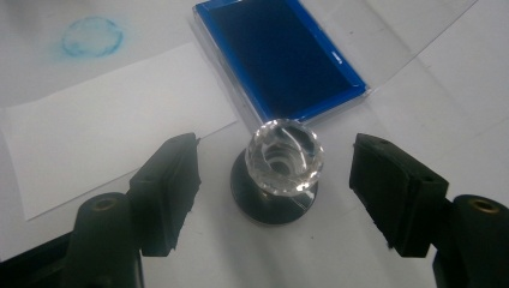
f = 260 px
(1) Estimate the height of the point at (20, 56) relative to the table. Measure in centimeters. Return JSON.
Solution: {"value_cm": 0.0}
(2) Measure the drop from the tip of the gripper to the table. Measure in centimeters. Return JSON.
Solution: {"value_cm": 6.8}
